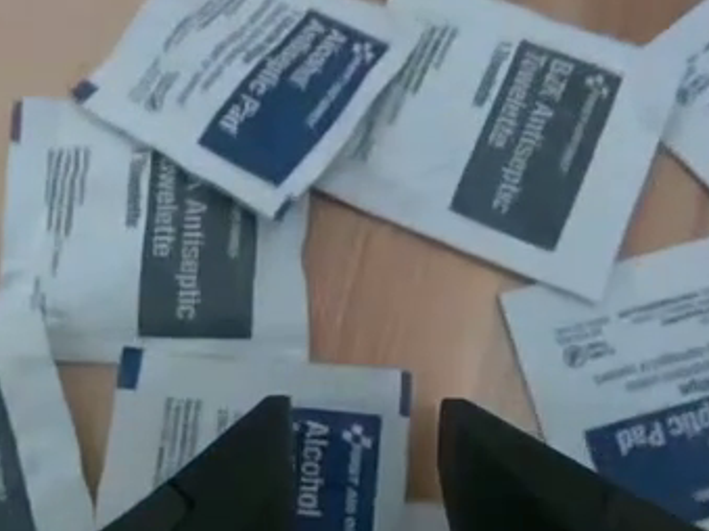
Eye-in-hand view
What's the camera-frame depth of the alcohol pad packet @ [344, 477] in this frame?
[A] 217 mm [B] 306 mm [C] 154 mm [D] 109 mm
[D] 109 mm
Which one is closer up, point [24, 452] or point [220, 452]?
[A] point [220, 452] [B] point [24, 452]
[A] point [220, 452]
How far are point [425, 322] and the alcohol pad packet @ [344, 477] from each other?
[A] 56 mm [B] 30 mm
[B] 30 mm
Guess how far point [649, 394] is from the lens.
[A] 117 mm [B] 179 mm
[A] 117 mm
